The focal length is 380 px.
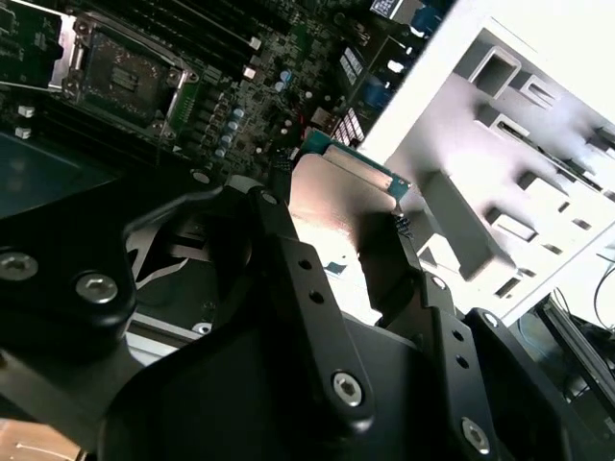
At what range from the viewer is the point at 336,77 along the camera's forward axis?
1.005ft

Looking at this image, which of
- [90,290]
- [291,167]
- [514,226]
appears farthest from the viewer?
[514,226]

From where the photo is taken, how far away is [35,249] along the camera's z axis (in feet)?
0.212

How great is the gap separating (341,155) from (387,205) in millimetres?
26

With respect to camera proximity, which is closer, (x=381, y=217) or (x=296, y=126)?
(x=381, y=217)

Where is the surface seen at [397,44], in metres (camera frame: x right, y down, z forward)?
(0.048, -0.096, 0.198)

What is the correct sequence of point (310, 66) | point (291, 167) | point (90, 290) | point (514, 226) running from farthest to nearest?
point (514, 226), point (310, 66), point (291, 167), point (90, 290)

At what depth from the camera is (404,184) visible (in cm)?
14.3

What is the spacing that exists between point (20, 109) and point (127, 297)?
325 millimetres

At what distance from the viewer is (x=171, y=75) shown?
0.300 m

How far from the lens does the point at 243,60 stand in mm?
298

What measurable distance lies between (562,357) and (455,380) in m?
2.245

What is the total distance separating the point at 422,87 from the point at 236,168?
0.216 meters

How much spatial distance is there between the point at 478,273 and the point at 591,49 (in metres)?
0.222

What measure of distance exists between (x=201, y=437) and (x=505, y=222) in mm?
413

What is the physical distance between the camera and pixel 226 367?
65 mm

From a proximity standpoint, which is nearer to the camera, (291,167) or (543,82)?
(291,167)

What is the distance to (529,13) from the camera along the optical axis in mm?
298

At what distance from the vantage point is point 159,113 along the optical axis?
12.62 inches

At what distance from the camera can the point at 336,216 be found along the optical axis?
0.475 ft

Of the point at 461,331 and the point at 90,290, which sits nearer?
the point at 90,290

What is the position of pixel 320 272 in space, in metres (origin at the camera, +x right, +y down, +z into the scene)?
(0.003, 0.010, 0.087)

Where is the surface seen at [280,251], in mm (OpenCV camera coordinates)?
(-6, 5, 87)
